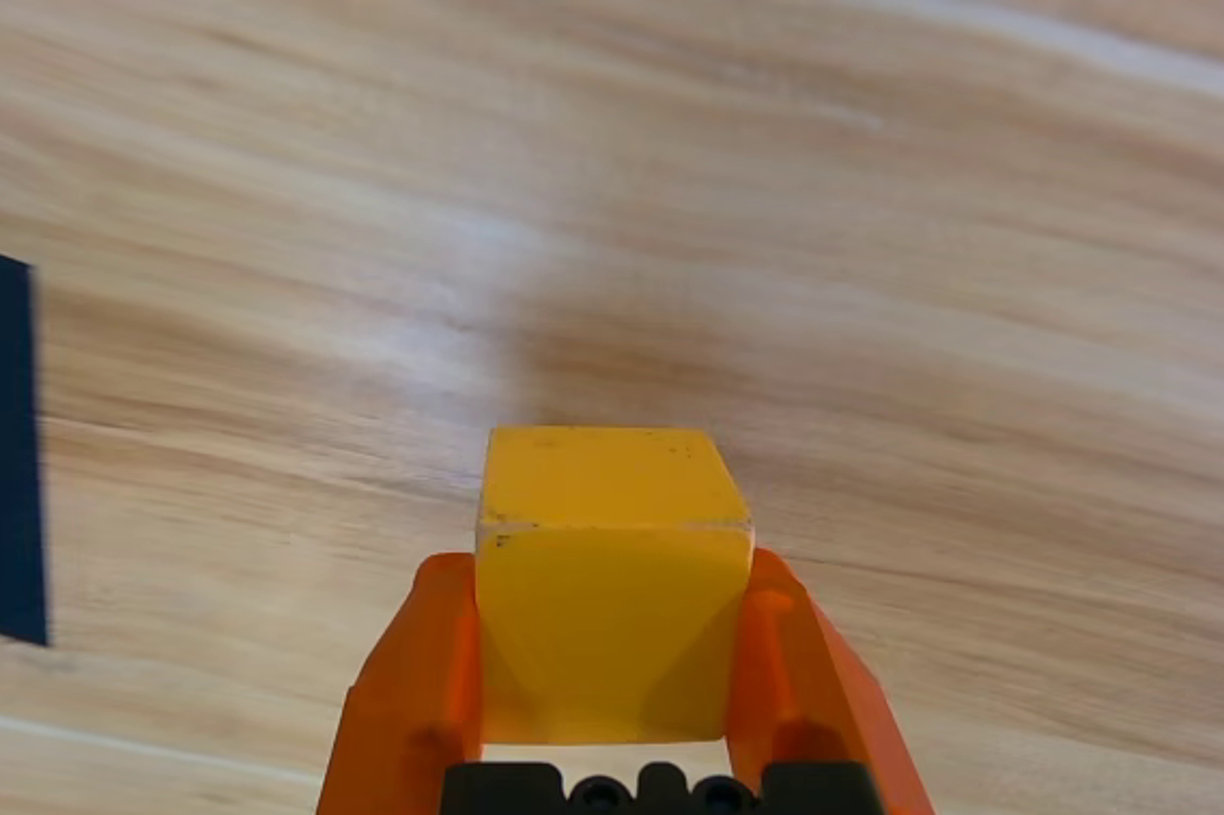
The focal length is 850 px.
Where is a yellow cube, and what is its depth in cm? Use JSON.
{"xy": [616, 530], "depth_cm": 11.9}
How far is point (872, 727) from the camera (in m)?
0.100
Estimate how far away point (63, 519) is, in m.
0.208
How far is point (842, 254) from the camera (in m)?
0.176
